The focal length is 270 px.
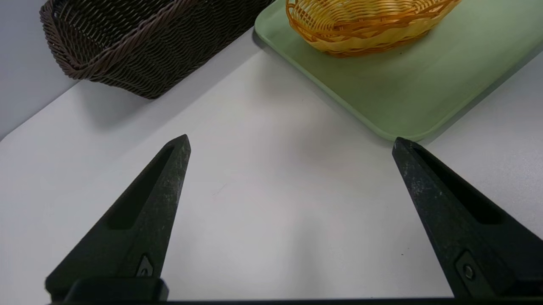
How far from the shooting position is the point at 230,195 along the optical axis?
0.882 ft

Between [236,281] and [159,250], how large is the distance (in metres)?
0.162

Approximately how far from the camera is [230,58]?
361 millimetres

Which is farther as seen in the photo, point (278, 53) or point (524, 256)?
point (278, 53)

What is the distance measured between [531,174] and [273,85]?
24.3 centimetres

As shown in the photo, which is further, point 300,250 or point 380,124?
point 380,124

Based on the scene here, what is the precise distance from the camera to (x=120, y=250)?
0.221 ft

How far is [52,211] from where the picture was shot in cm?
33.3

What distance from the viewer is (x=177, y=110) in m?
0.346

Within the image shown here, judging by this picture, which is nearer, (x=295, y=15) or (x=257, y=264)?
(x=257, y=264)

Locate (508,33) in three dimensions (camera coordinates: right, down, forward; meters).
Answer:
(0.224, -0.115, 0.256)

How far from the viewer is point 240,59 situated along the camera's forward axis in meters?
0.354

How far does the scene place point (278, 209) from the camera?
248 mm

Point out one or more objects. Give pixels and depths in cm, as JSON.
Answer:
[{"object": "counter", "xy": [263, 190], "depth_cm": 26.1}]

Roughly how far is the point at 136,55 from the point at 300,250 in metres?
0.255

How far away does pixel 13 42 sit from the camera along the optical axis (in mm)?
372

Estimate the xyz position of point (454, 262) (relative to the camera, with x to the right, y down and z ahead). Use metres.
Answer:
(0.056, 0.033, 0.082)

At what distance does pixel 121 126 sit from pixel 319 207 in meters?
0.287
